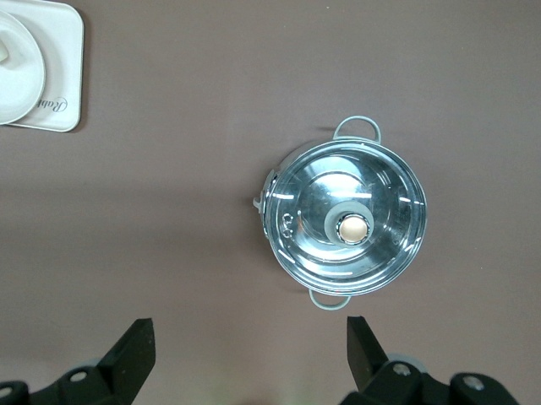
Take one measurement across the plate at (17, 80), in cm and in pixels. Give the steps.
Real size ≈ 15.8 cm
Opposite edges: (22, 24), (22, 116)
Size in the image = 116 - 24 = 92 px
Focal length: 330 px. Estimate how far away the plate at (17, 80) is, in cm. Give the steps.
Depth = focal length × real size / size in the image = 330 × 15.8 / 92 = 56.7 cm
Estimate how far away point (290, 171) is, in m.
0.497
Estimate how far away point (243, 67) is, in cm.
58.7
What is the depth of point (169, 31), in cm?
57.9
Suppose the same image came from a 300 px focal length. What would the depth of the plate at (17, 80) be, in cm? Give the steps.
Depth = focal length × real size / size in the image = 300 × 15.8 / 92 = 51.5 cm
